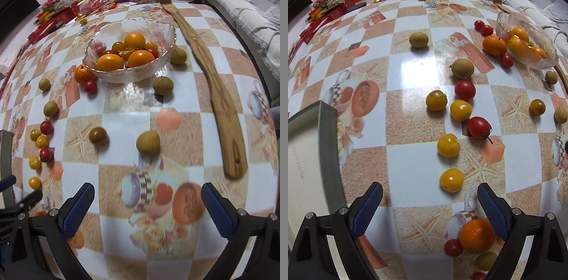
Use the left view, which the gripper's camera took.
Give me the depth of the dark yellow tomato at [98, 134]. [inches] Depth: 5.7 in.
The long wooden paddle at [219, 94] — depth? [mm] 139 mm from the camera.
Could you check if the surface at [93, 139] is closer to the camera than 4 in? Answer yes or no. No.
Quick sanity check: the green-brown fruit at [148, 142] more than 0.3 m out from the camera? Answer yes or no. No.
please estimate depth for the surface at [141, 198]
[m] Depth: 0.140 m.
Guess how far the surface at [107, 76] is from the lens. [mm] It's 137 mm away.
